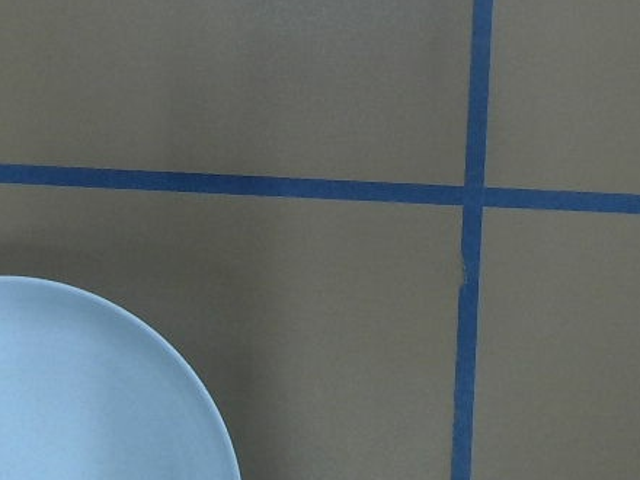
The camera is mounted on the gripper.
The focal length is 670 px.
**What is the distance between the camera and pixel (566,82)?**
Somewhere near 34.5 centimetres.

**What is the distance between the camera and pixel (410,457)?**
Somewhere near 34.7 centimetres.

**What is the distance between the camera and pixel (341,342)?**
Somewhere near 34.6 centimetres.

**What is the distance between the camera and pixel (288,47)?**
Somewhere near 34.4 centimetres.

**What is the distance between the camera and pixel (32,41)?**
Somewhere near 34.2 centimetres.

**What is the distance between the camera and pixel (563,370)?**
Somewhere near 34.7 centimetres.

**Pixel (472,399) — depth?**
The depth is 34.7 centimetres.

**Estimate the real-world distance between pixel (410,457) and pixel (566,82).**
Around 20.7 centimetres.

